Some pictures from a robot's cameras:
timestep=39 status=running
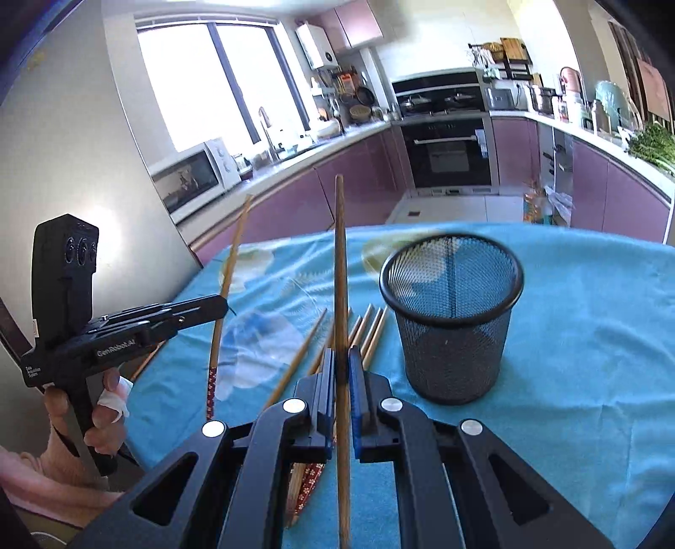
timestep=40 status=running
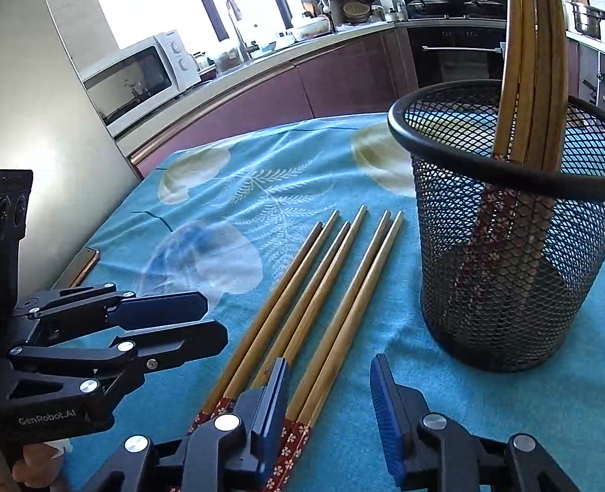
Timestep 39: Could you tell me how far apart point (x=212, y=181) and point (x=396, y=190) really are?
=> The distance is about 171.6 cm.
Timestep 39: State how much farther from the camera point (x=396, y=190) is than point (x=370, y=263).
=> Something like 183.1 cm.
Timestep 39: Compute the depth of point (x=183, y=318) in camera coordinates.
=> The depth is 15.8 cm.
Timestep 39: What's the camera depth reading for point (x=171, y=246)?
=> I'd estimate 51.3 cm.
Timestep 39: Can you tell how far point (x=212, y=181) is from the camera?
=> That's 87.4 cm.
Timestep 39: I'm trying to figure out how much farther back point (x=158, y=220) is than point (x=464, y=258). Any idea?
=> 30.0 cm behind.
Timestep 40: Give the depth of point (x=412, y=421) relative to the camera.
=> Somewhere near 7.3 cm.
